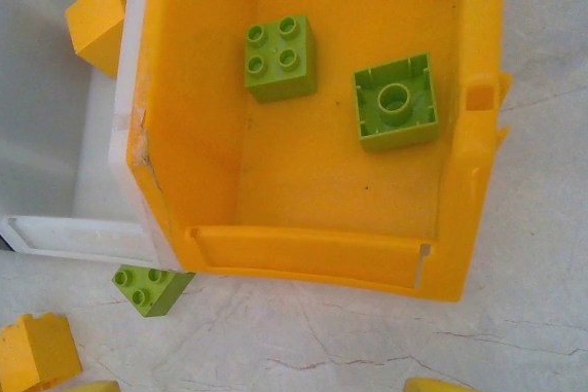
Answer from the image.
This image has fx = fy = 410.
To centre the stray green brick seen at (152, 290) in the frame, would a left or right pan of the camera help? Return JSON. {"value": "left"}
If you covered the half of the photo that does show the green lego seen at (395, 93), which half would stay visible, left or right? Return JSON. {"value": "left"}
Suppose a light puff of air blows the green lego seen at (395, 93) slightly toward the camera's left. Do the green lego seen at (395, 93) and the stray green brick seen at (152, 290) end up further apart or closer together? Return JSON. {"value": "closer together"}
